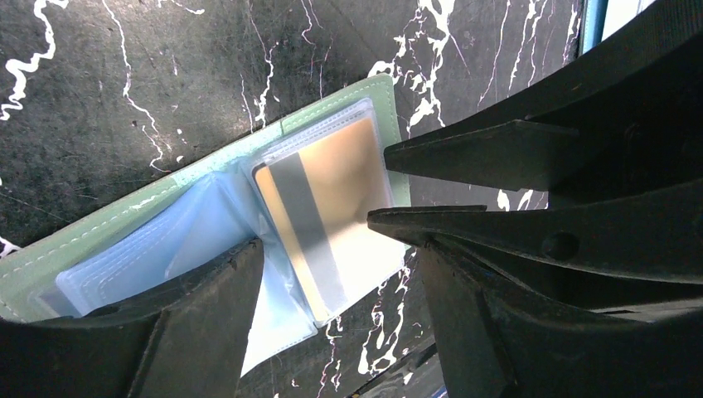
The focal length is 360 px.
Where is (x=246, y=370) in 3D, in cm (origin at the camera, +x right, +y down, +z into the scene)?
(-4.6, 7.9, 16.8)

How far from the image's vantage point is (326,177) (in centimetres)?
15.0

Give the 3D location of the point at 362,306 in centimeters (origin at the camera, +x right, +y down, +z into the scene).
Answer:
(1.1, 6.4, 21.9)

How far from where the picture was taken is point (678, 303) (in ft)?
0.299

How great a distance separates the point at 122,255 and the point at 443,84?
0.555 ft

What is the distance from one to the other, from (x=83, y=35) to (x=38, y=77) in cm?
1.6

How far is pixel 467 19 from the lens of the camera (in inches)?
7.41

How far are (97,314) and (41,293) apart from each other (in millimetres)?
49

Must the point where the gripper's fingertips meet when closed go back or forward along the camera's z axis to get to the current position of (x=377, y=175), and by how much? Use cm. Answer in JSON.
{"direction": "forward", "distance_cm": 1.9}

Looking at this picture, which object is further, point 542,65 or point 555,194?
point 542,65

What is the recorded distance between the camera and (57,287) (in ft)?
0.346

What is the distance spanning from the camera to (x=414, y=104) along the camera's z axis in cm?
18.5

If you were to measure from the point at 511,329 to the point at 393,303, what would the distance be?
6.99 inches

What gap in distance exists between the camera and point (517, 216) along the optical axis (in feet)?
0.360

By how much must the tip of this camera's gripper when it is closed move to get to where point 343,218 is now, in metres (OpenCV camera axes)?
(0.002, -0.010, 0.013)

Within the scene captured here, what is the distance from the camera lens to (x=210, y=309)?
0.094 metres

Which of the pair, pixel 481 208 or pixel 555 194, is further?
pixel 555 194

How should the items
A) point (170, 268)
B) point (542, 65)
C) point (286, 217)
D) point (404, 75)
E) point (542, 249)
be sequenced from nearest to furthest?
point (542, 249)
point (170, 268)
point (286, 217)
point (404, 75)
point (542, 65)

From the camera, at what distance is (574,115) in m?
0.113

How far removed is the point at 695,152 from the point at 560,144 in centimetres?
3.5

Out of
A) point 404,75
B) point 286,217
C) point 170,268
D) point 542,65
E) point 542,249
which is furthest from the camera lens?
point 542,65

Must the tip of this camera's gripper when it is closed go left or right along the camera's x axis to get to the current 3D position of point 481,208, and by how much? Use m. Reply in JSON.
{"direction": "right", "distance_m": 0.050}

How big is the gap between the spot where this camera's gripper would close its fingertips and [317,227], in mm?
13

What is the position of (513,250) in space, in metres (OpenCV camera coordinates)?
(0.051, 0.015, 0.108)

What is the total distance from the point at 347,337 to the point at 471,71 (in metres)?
0.175

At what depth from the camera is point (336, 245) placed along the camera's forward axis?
16.6 centimetres

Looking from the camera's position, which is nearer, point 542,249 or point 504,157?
point 542,249
